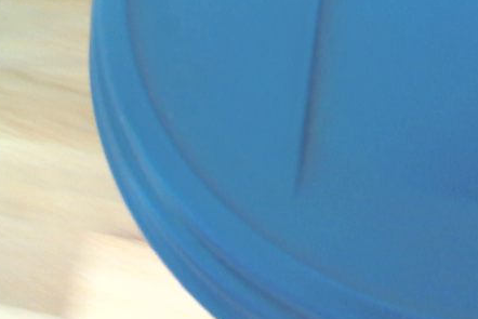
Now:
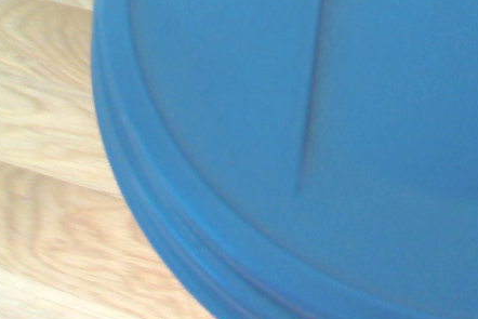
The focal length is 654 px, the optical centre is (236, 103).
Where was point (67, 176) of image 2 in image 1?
out of view
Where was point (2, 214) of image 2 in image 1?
out of view
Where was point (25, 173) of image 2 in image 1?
out of view
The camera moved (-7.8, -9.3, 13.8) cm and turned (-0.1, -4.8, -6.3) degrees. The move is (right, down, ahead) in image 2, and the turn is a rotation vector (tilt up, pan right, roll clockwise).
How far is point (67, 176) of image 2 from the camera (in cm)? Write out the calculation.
Same point in image 1: out of view, so can't triangulate
Depth by eye ~ 33.0 cm
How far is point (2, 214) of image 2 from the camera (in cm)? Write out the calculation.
Same point in image 1: out of view, so can't triangulate
Depth by eye ~ 32.3 cm
